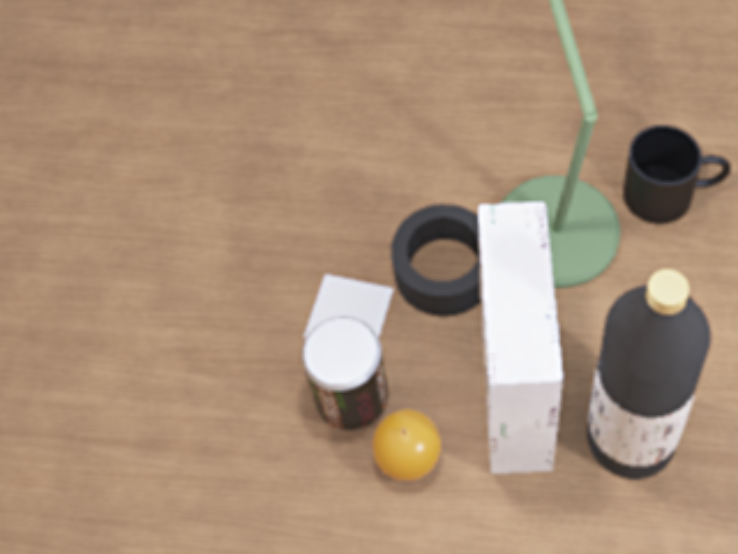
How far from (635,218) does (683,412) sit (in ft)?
1.031

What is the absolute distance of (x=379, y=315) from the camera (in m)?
1.270

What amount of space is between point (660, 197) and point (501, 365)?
0.352 metres

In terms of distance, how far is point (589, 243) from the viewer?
4.162ft

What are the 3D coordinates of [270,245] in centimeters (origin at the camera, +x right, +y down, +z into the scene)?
(-10.7, -3.5, 132.4)

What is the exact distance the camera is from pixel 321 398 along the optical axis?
115.6cm

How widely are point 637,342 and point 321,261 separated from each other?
1.483 feet

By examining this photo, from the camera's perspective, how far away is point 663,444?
3.573 ft

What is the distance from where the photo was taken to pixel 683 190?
123.7cm

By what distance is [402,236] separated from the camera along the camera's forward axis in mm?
1259

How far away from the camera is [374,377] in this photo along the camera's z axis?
1139 mm

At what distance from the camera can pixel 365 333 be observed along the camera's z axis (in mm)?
1141

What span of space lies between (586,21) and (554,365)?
59.9 centimetres

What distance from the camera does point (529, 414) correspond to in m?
1.050

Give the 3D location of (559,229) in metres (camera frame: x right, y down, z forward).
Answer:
(0.203, -0.050, 1.268)

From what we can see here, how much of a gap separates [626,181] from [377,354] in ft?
1.161

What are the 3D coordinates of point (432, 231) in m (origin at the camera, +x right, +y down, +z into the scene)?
(0.068, -0.048, 1.289)
